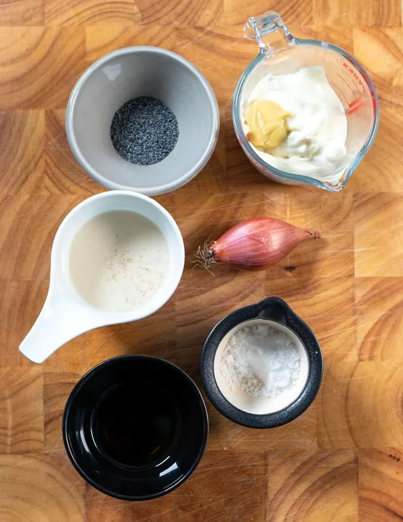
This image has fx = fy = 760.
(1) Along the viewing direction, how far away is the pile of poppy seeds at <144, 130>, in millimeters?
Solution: 533 mm
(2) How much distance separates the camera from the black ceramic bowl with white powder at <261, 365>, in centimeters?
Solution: 52.6 cm
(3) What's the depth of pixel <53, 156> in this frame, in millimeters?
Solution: 535 mm
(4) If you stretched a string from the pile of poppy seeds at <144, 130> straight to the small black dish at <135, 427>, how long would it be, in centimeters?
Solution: 20.8 cm
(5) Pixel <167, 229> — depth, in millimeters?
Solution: 502 mm
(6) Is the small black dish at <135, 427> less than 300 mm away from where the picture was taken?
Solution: no
